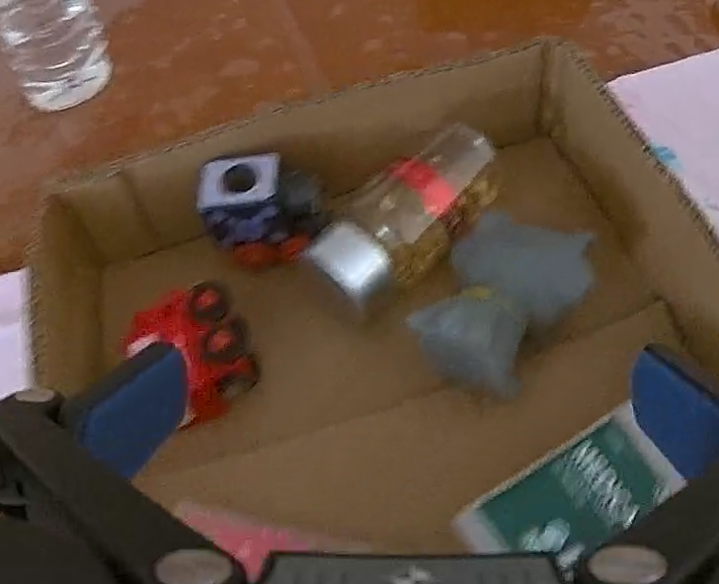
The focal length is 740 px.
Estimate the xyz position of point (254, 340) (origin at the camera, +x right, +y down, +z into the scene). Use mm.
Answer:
(-46, 22, 319)

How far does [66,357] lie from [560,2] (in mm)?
371

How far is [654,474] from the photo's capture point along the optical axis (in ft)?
0.720

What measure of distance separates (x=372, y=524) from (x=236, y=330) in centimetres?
9.3

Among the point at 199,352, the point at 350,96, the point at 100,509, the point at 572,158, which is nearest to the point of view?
the point at 100,509

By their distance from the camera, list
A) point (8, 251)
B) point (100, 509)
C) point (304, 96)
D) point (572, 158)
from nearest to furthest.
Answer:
point (100, 509) → point (572, 158) → point (8, 251) → point (304, 96)

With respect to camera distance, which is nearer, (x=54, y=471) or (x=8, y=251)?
(x=54, y=471)

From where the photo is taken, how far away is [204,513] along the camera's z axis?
261 millimetres

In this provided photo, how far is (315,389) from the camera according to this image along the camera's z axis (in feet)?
0.997

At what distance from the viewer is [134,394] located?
123 mm

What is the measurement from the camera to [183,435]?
297 mm

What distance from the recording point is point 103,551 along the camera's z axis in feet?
0.226

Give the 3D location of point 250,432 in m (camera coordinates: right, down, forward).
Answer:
(-0.044, 0.058, 0.295)

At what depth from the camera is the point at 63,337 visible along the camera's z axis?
11.17 inches

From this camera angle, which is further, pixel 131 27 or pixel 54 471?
pixel 131 27

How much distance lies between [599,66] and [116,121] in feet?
0.977

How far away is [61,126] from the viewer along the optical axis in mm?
431

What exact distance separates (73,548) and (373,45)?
0.417m

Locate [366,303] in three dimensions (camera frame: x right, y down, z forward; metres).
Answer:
(0.003, 0.005, 0.292)

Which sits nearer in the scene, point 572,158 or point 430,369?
point 430,369

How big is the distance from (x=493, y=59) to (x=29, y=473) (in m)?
0.286

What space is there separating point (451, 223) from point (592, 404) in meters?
0.095

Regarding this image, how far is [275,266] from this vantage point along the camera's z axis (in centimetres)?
33.8
